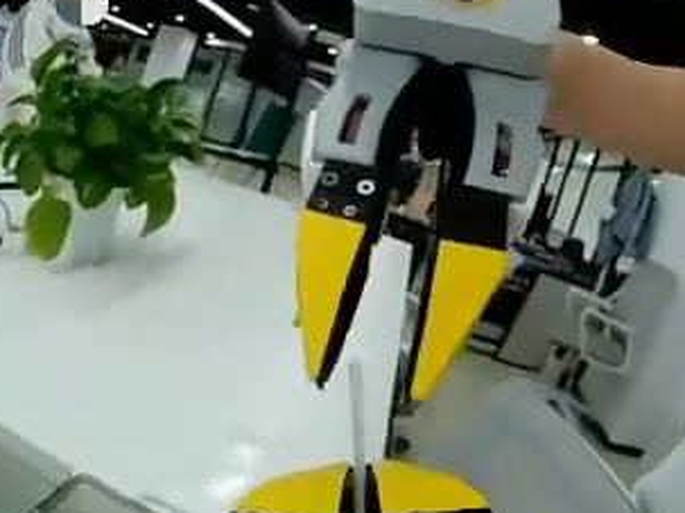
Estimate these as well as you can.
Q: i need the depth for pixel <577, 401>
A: Its depth is about 253.8 centimeters.
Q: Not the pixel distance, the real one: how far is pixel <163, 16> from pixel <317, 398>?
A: I'd say 573.8 centimeters.
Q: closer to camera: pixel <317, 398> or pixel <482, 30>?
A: Pixel <482, 30> is closest.
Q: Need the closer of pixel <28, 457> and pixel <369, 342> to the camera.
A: Pretty sure it's pixel <28, 457>.
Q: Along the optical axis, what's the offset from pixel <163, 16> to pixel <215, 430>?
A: Looks like -450.4 centimeters.
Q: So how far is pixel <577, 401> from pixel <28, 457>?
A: Best guess: 290.8 centimeters.
